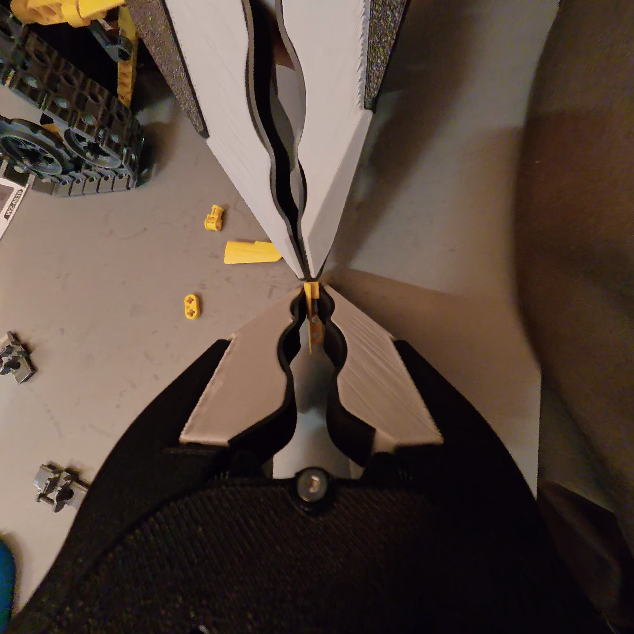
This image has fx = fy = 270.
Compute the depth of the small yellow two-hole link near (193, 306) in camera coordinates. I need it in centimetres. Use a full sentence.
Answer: In this image, the depth of the small yellow two-hole link near (193, 306) is roughly 16.1 cm.
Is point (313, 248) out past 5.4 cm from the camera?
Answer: Yes.
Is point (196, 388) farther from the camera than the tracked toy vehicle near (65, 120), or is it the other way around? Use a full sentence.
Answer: In this photo, of point (196, 388) and the tracked toy vehicle near (65, 120), the more distant one is the tracked toy vehicle near (65, 120).
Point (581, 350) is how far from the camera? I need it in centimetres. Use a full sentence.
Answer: Point (581, 350) sits 10.9 cm from the camera.
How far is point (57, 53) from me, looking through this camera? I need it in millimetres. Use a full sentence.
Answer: From where the picture was taken, point (57, 53) is about 142 mm away.
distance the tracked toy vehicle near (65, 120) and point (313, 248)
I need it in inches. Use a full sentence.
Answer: Between the tracked toy vehicle near (65, 120) and point (313, 248), the distance is 6.2 in.
